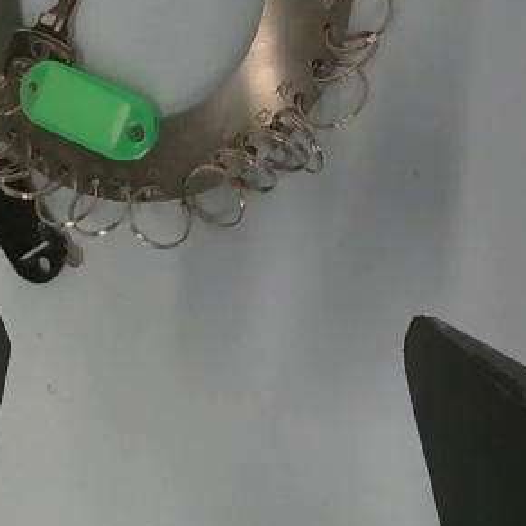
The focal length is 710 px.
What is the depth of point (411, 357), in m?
0.146
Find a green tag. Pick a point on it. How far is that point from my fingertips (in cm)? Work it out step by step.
Where the fingertips would meet: pixel (206, 331), depth ≈ 14.9 cm
Green tag: pixel (101, 116), depth ≈ 23.3 cm
Ahead = object depth - fingertip depth = 23.3 - 14.9 = 8.4 cm
Right of the fingertips ≈ -3.5 cm
Down from the fingertips ≈ -6.2 cm
Distance = sqrt(ahead^2 + right^2 + down^2) = sqrt(8.4^2 + (-3.5)^2 + (-6.2)^2) = 11.0 cm
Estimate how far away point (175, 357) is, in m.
0.253
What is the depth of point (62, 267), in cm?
25.8
